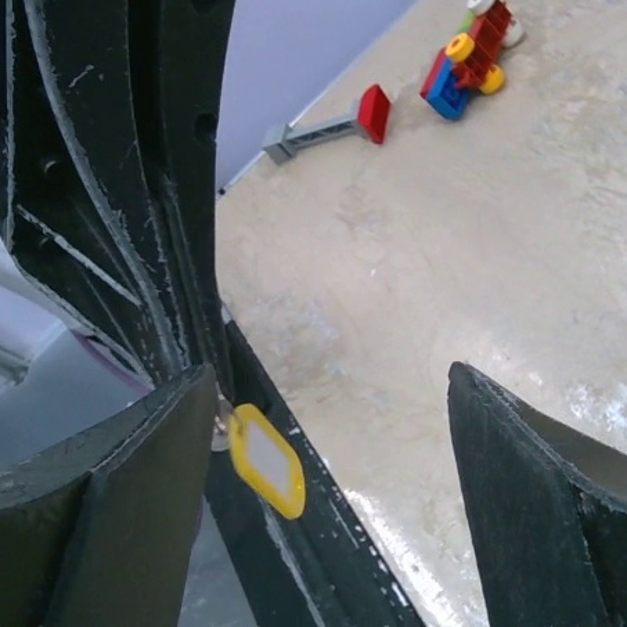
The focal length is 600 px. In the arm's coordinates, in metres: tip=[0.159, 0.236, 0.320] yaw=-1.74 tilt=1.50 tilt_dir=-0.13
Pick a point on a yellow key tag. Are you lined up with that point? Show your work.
Yellow key tag: pixel (267, 464)
Where the gripper would land if lowered vertically: (600, 623)
Offset right in the picture ≈ -0.028 m
Offset up in the picture ≈ -0.002 m
Picture right, in the arm's axes = (cos(yaw), sin(yaw)) = (cos(-1.74), sin(-1.74)) = (-0.168, -0.986)
Picture up, in the arm's axes = (-sin(yaw), cos(yaw)) = (0.986, -0.168)
Move = offset right * picture right + offset up * picture up = -0.028 * (-0.168, -0.986) + (-0.002) * (0.986, -0.168) = (0.003, 0.028) m
Target = tip + move = (0.159, 0.236) + (0.003, 0.028) = (0.162, 0.264) m
Length of the move = sqrt(0.003^2 + 0.028^2) = 0.028 m
Lined up (within 0.02 m)? 0.028 >= 0.02, so no
